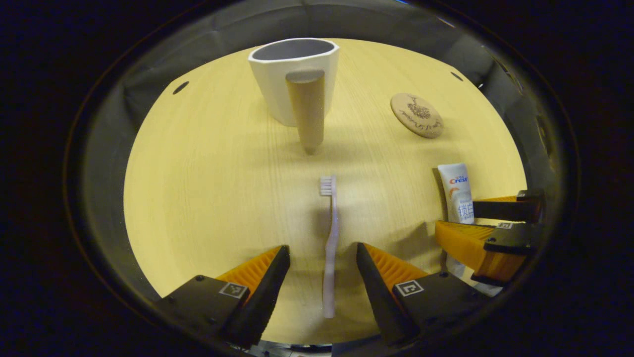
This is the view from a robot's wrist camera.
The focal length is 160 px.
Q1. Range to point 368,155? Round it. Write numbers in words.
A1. Seventeen centimetres.

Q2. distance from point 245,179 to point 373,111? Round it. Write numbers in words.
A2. Nineteen centimetres.

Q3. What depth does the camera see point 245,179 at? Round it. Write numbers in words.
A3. Sixteen centimetres.

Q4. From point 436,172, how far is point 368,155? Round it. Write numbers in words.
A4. Ten centimetres.

